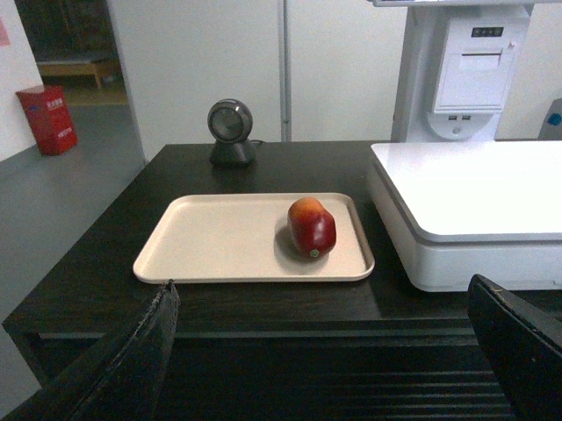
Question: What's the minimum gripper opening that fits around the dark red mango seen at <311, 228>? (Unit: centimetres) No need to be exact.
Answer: I'd estimate 6 cm.

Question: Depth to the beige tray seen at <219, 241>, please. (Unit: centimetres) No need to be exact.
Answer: I'd estimate 50 cm.

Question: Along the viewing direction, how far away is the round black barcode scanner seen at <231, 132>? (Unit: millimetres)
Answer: Roughly 727 mm.

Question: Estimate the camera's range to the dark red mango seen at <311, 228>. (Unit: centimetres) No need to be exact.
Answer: The depth is 44 cm.

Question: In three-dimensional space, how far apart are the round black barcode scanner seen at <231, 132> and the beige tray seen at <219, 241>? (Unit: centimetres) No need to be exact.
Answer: Best guess: 31 cm.

